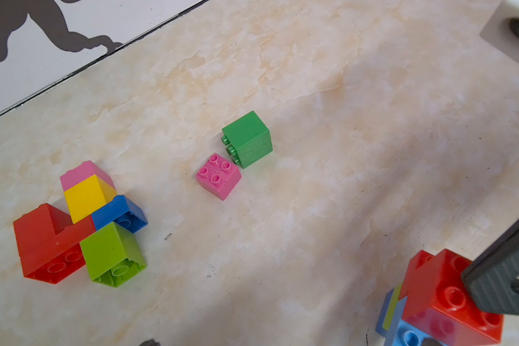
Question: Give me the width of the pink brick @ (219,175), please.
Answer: 0.036 m

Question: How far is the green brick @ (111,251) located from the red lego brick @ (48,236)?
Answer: 0.064 m

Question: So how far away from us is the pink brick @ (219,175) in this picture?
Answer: 0.262 m

